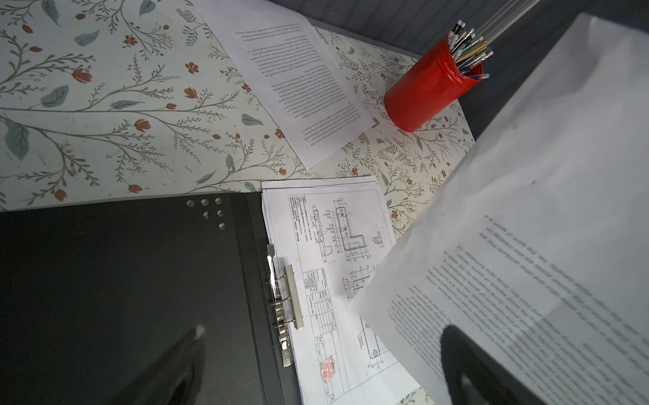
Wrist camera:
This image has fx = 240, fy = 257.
[request] Depth to the spot at x=253, y=164, please. I need it in cm.
[reply] roughly 33.3 cm
[request] Please compute the straight-line distance between the spot at x=253, y=164 and the spot at x=136, y=172. I need it in cm.
[reply] roughly 13.0 cm
[request] Compute the depth difference, the spot at x=68, y=94 minus the spot at x=49, y=343. I need it in cm.
[reply] roughly 6.0 cm
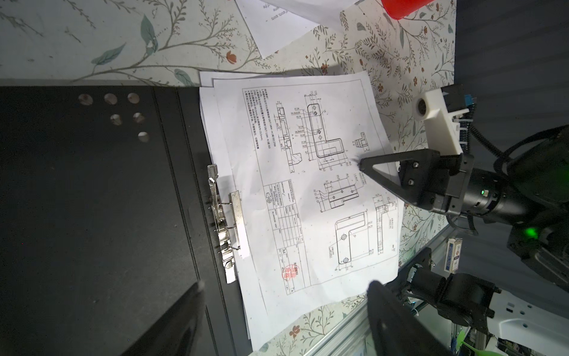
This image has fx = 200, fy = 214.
[request] Depth to the spot at x=310, y=99, please. I need it in cm.
[reply] roughly 26.6 cm
[request] Please compute the straight-line distance between the spot at x=76, y=268 and the spot at x=432, y=275. I need it in cm.
[reply] roughly 59.4 cm
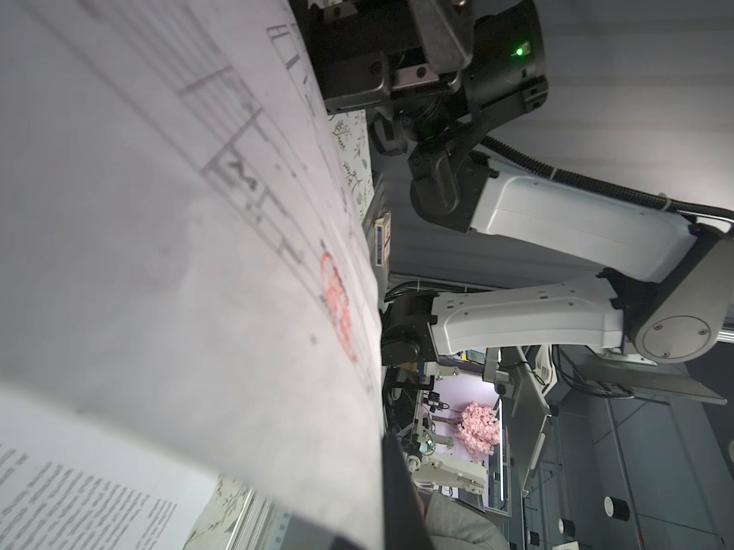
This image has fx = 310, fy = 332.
[request] Depth to the spot at x=61, y=494, please. I need it in cm.
[reply] roughly 13.6 cm
[request] Please compute the straight-line distance between the spot at x=99, y=467 and the spot at x=61, y=494. I need it in cm.
[reply] roughly 1.5 cm
